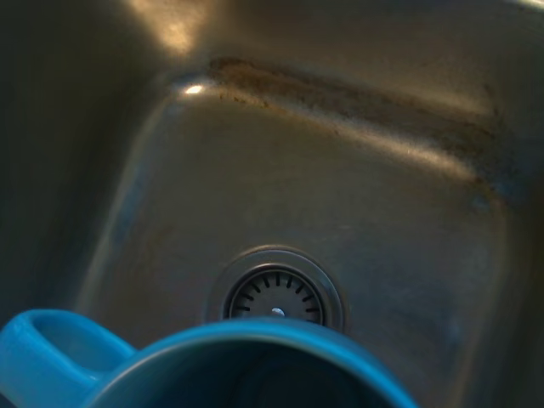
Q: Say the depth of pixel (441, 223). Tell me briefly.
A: The picture puts pixel (441, 223) at a depth of 11.7 inches.
